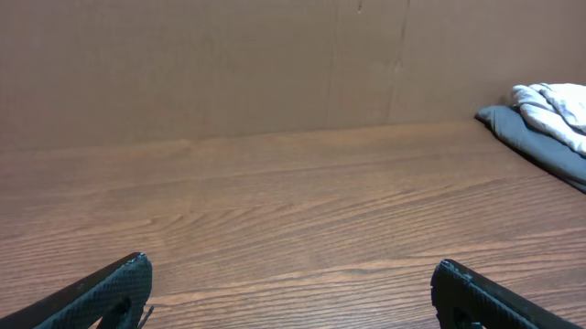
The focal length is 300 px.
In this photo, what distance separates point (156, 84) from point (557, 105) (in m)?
0.764

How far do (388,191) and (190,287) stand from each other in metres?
0.298

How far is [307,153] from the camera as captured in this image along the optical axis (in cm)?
54.5

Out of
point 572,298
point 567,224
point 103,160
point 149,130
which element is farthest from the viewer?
point 149,130

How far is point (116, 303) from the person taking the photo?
0.078 meters

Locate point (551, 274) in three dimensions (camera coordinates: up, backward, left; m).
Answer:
(-0.116, -0.312, -0.273)

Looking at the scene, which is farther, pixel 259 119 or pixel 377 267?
pixel 259 119

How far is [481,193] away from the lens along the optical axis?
17.43 inches

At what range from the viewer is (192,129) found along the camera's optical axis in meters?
0.589

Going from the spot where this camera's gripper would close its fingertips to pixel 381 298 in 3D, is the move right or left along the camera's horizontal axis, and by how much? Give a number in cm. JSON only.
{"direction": "right", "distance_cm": 8.5}

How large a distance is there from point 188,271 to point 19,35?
1.504 ft

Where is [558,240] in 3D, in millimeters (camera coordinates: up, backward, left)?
(-91, -357, -320)

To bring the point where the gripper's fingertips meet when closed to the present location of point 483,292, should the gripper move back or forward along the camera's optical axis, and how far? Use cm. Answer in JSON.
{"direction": "back", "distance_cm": 2.4}

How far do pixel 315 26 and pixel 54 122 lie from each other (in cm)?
49.9

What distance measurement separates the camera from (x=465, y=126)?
26.77 inches

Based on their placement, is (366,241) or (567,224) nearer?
(366,241)

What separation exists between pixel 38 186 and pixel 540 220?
0.712 m

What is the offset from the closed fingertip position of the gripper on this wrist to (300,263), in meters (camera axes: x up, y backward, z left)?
(-0.072, -0.226, -0.008)

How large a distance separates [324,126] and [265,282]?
0.417 m

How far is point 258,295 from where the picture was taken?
28.5 cm

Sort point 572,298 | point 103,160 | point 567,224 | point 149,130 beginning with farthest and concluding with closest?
point 149,130
point 103,160
point 567,224
point 572,298

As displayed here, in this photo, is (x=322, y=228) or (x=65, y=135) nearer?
(x=322, y=228)

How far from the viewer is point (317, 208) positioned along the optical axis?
0.406 metres

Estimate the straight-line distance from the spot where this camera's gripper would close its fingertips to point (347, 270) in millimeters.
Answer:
238

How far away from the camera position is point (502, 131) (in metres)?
0.609

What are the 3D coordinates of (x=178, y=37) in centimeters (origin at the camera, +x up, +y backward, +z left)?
(21.5, -49.7, 19.4)

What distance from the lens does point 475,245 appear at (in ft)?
1.144
